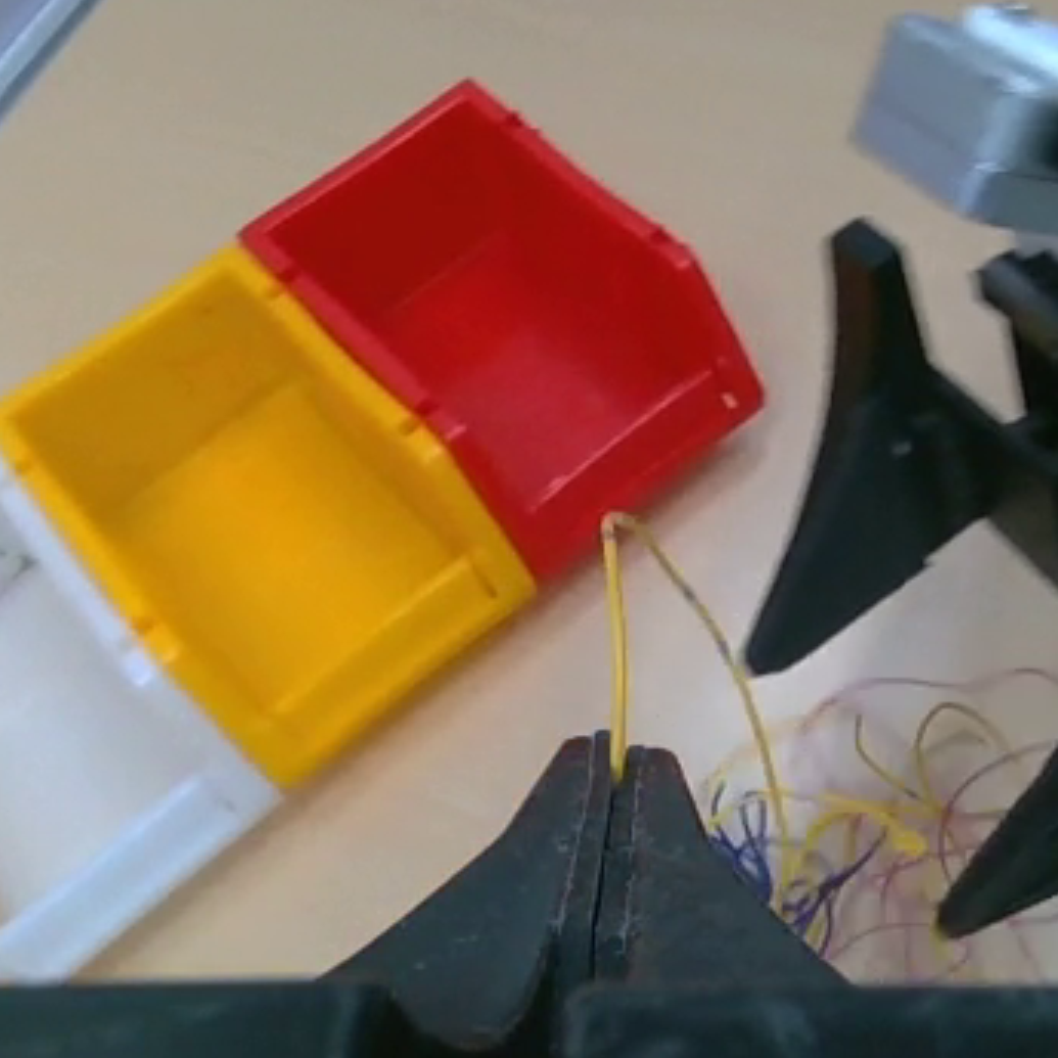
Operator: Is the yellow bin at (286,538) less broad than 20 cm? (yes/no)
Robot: yes
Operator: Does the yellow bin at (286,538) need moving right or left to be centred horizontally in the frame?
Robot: right
